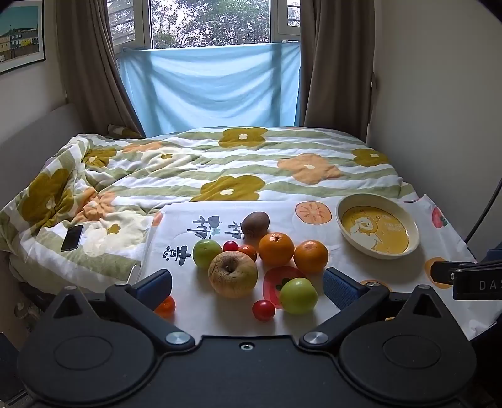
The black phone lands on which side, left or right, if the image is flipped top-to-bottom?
Left
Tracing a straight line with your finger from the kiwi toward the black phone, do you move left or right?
Left
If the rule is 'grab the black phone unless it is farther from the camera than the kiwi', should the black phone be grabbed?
No
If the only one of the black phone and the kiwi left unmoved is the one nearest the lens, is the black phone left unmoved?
No
